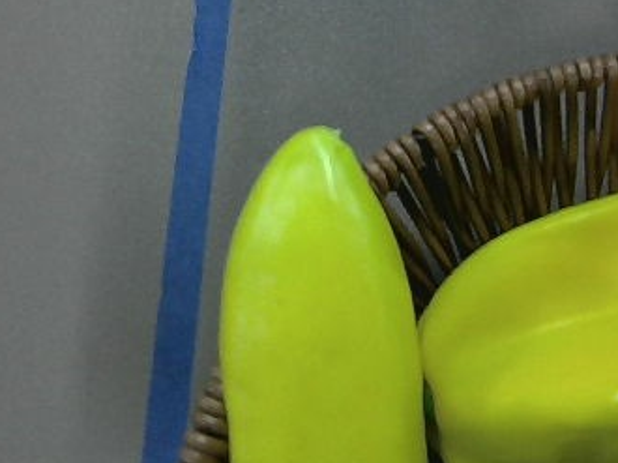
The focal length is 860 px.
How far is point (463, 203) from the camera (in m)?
0.201
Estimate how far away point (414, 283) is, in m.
0.204
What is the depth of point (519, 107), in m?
0.199
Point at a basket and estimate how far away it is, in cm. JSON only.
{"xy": [581, 130], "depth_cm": 20.8}
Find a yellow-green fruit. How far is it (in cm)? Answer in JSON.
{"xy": [319, 321], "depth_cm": 15.0}
